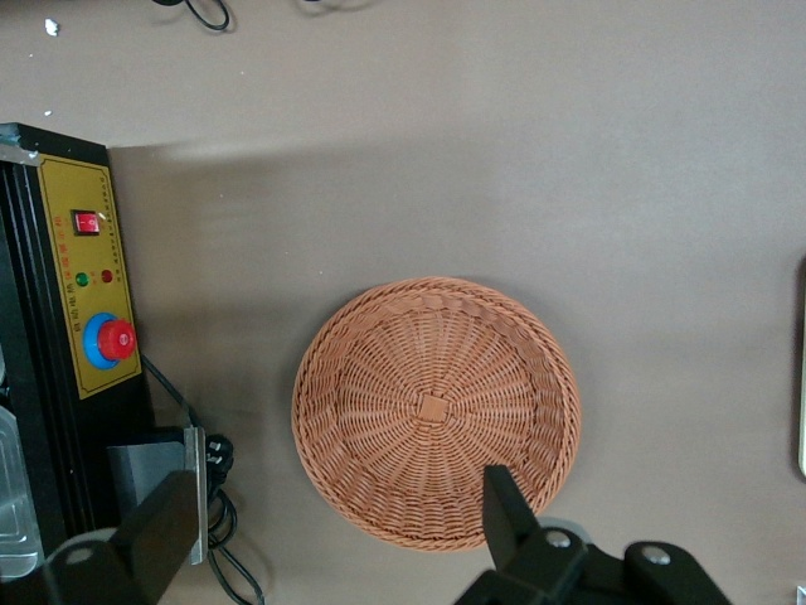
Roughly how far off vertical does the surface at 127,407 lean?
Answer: About 1 degree.
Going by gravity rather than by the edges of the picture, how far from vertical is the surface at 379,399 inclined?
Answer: About 89 degrees.
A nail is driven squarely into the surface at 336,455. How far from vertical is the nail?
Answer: About 54 degrees.
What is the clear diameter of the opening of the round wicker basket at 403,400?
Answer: About 27 cm.
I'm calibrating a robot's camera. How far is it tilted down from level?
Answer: About 80 degrees.
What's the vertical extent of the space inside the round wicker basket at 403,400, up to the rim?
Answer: About 4 cm.
